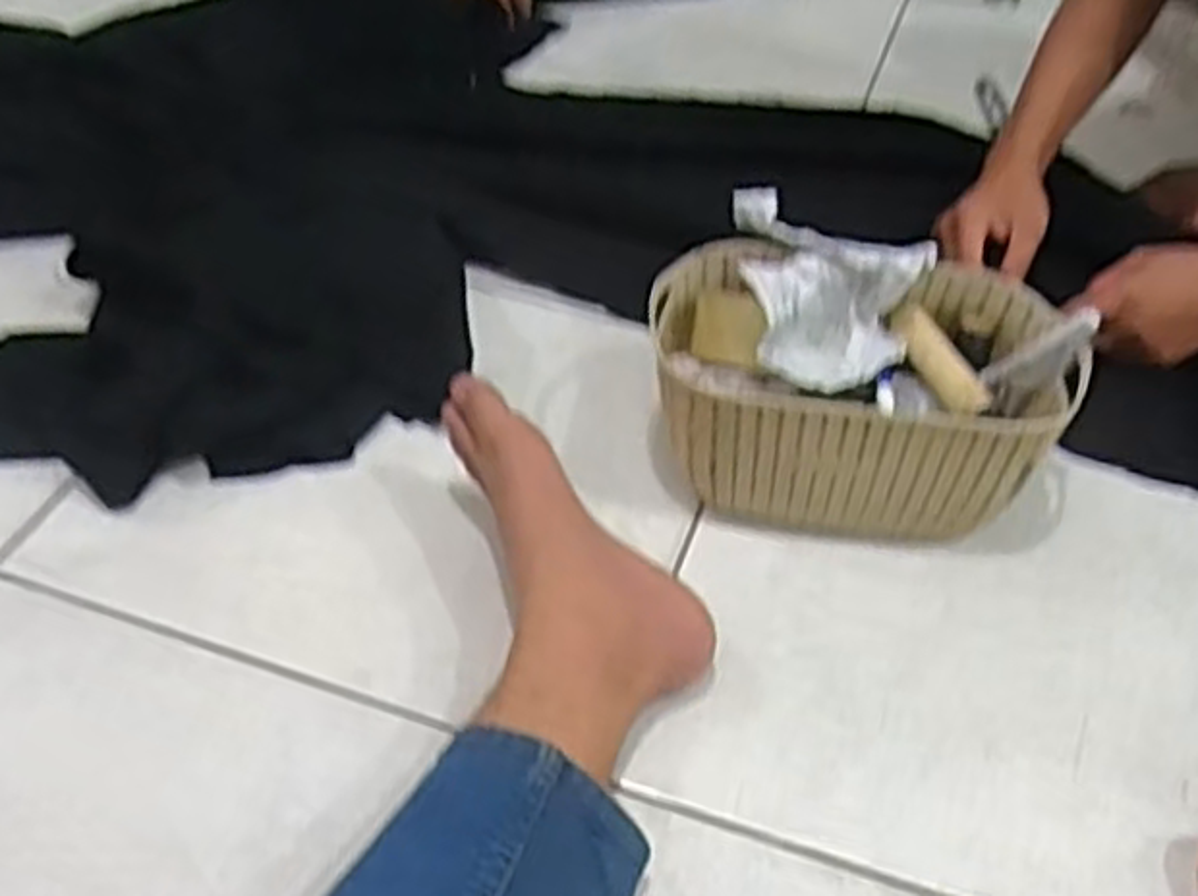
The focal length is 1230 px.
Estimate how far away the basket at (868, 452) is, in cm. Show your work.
Edges: (648, 320), (1091, 376)
Physical span ≈ 30.3 cm
Span in pixels = √((1091 − 648)² + (376 − 320)²) = 447 px
Depth = focal length × physical span / span in pixels = 1230 × 30.3 / 447 = 83.4 cm
